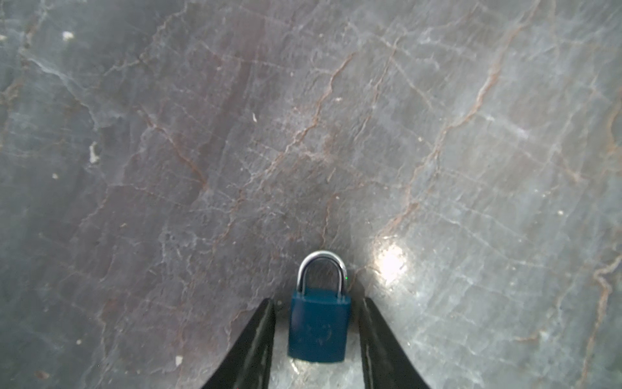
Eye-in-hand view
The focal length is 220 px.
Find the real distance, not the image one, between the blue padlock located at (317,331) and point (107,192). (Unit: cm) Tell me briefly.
10.7 cm or so.
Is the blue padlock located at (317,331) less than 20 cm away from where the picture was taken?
yes
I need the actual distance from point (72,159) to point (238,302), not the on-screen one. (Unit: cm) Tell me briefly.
The distance is about 9.4 cm.
